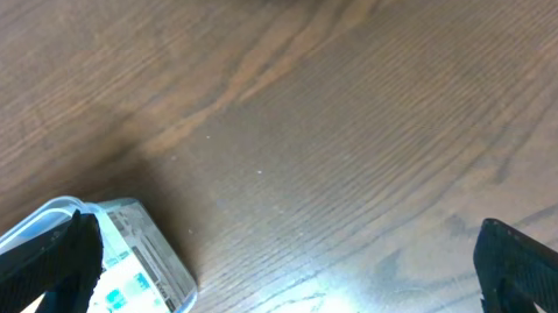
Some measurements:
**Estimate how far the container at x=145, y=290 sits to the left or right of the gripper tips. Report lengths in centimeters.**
I'd say 10.5 centimeters left.

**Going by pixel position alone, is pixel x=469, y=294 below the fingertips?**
Yes.

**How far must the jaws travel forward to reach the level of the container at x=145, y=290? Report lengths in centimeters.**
The container at x=145, y=290 is 12.2 centimeters ahead.

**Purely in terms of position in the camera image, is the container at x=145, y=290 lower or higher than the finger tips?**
In the camera image, the container at x=145, y=290 appears lower than the finger tips.

